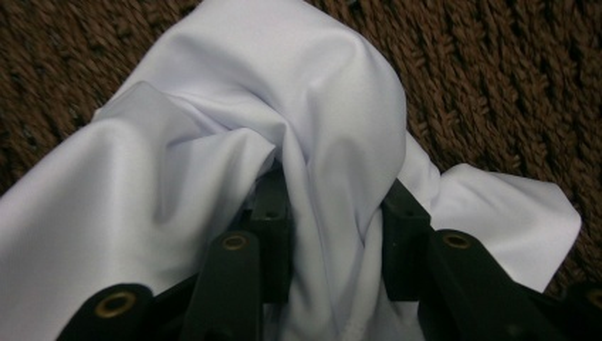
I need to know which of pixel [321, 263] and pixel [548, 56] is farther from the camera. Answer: pixel [548, 56]
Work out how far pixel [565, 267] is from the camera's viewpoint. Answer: 11.3 cm
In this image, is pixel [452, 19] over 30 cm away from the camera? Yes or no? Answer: no
